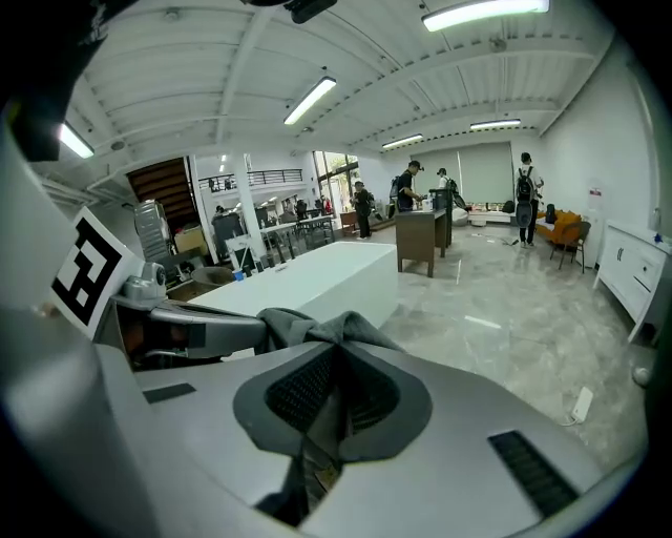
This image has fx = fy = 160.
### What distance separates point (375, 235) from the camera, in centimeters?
438.9 cm.

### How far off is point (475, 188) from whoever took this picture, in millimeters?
3774 mm.

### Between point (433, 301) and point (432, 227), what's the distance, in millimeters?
771 mm.

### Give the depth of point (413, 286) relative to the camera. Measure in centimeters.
164.5 cm.

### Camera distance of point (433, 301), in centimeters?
133.9 cm.

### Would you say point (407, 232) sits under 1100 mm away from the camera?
No.

